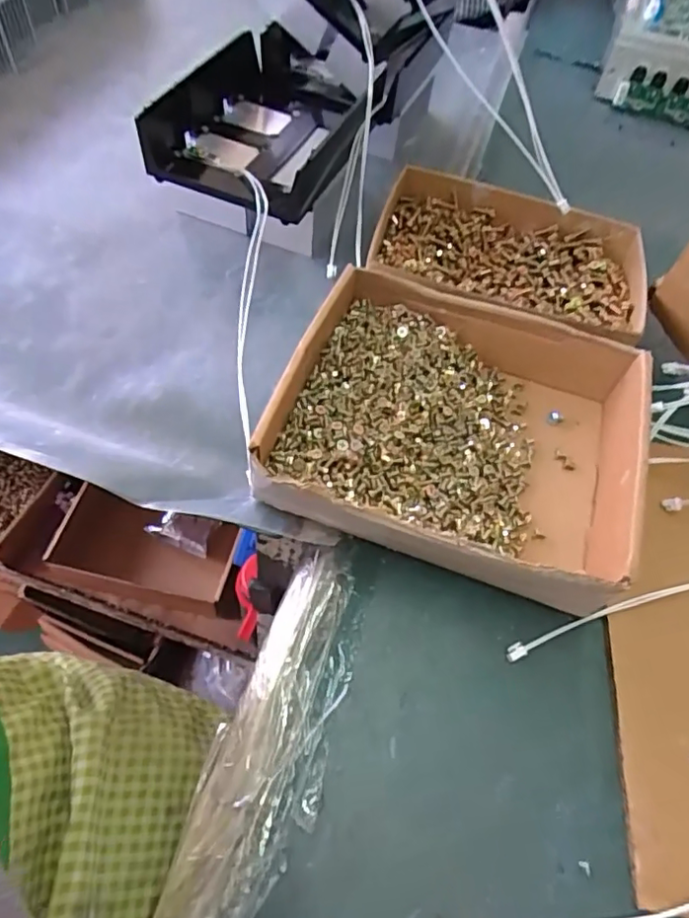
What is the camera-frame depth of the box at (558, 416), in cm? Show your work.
Edges: (281, 374), (645, 505)
Actual span across the line of sight ≈ 24.5 cm
Span in pixels = sqrt((645 - 281)^2 + (505 - 374)^2) = 387 px
Focal length ≈ 590 px
Distance = focal length * actual span / span in pixels = 590 * 24.5 / 387 = 37.4 cm
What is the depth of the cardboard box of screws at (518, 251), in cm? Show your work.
Edges: (380, 216), (647, 291)
Actual span across the line of sight ≈ 22.0 cm
Span in pixels = sqrt((647 - 380)^2 + (291 - 216)^2) = 277 px
Distance = focal length * actual span / span in pixels = 590 * 22.0 / 277 = 46.9 cm
